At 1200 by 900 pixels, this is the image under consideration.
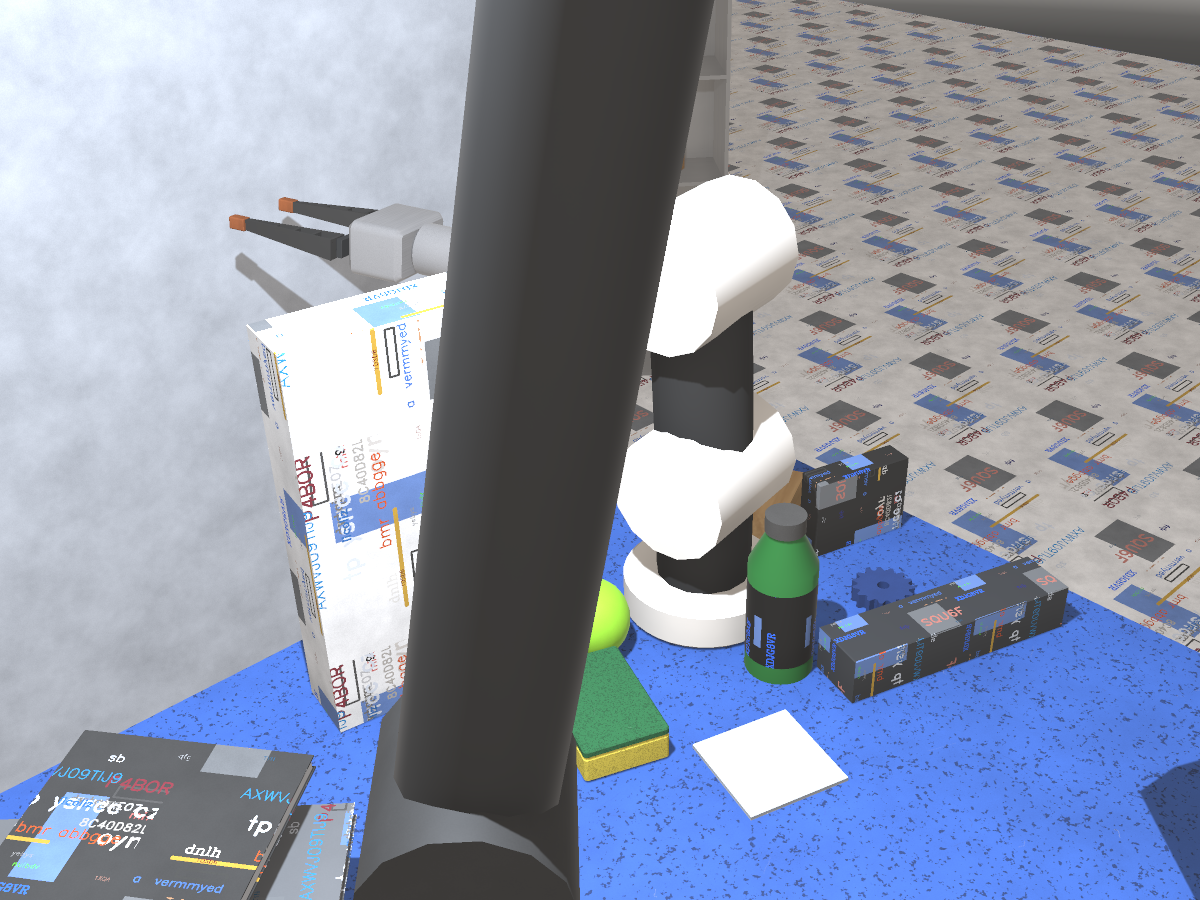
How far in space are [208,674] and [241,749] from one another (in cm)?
66.3

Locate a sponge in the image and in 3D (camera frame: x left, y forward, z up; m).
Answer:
[615,718], at (-0.011, 0.922, -0.186)

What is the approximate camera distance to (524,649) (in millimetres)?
521

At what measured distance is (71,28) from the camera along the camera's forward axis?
109.8 cm

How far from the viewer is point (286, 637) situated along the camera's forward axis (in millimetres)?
1499

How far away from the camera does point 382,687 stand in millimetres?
960

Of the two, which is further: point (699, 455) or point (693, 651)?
point (693, 651)

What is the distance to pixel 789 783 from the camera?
2.948 feet

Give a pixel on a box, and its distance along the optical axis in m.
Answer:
(854, 498), 1.116 m

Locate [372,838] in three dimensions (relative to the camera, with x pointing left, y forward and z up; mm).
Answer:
(99, 579, -169)

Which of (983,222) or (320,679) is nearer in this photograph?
(320,679)

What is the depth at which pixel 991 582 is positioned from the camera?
1.026m

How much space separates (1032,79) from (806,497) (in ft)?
14.365

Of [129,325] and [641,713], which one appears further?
[129,325]

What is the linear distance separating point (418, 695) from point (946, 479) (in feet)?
7.179

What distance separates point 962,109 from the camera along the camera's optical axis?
4689mm

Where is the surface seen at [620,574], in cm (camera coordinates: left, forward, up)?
(-1.7, 111.4, -10.4)

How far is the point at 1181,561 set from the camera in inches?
92.57

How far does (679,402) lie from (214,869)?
1.433 ft
